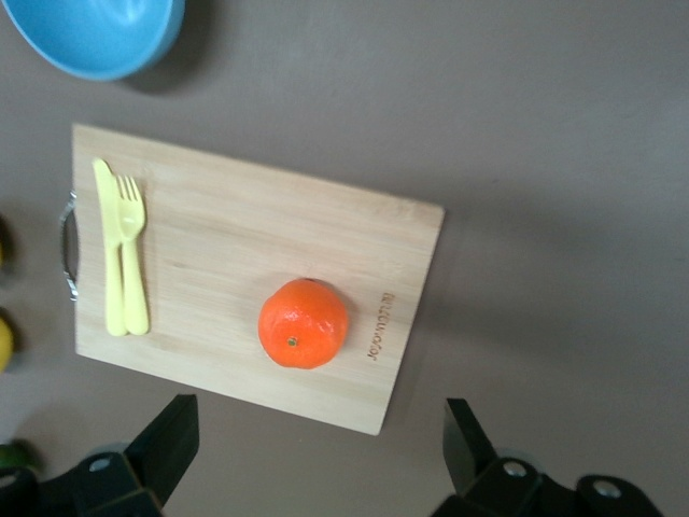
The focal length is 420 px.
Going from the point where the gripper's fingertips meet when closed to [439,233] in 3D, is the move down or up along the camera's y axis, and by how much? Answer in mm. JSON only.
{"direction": "up", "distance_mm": 88}

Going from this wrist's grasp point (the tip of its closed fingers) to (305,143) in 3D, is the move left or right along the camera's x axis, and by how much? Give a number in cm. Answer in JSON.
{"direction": "left", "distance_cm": 2.6}

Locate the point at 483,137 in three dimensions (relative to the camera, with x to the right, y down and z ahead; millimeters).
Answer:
(110, -101, 335)

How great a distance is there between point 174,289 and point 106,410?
0.194 metres

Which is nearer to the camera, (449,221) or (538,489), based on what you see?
(538,489)

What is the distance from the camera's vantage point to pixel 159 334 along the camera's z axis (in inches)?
16.64

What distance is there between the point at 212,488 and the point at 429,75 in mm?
497

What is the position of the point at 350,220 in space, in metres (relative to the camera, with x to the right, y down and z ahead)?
(0.002, -0.037, 0.360)

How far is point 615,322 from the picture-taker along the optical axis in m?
0.368

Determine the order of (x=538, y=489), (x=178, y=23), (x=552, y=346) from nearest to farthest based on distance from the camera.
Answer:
(x=538, y=489)
(x=178, y=23)
(x=552, y=346)

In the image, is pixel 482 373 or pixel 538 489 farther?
pixel 482 373

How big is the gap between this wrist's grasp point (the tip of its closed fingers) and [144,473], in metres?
0.068

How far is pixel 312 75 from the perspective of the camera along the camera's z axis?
0.336m

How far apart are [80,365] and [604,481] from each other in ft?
1.675

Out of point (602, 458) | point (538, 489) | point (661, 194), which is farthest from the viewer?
point (602, 458)

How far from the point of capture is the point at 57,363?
18.13 inches

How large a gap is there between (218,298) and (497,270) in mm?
260

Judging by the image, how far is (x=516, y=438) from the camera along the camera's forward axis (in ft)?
1.368

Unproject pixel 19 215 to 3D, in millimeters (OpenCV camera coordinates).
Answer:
(-325, -47, 409)

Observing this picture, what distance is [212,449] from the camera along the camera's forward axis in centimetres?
46.9

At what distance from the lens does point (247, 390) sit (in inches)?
16.91

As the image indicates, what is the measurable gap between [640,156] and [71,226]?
1.666ft

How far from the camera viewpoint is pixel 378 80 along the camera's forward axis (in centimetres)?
33.1

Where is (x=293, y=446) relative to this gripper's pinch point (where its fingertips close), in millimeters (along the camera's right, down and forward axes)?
(-49, 138, 290)

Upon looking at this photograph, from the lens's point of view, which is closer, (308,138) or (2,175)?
(308,138)

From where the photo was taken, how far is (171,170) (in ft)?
1.201

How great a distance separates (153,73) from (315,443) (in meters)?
0.391
